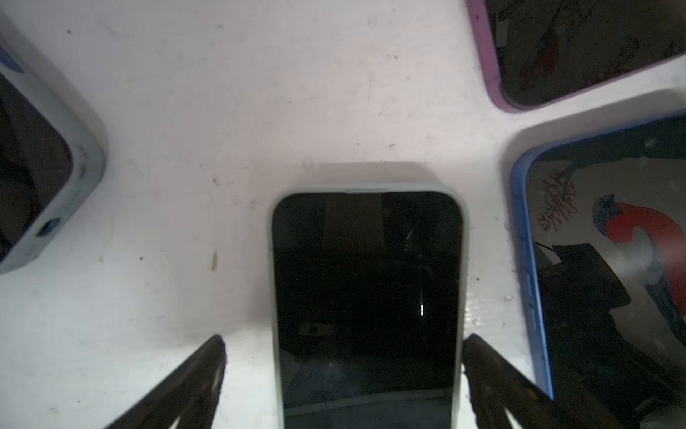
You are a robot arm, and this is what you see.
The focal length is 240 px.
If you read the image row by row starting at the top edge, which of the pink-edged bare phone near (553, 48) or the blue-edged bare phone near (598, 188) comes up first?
The pink-edged bare phone.

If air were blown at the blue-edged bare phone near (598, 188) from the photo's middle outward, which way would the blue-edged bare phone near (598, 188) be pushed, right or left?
Right.

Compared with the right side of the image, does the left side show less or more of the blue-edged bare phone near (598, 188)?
Less.

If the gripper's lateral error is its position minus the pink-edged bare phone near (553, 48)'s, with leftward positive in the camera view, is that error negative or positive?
Positive.

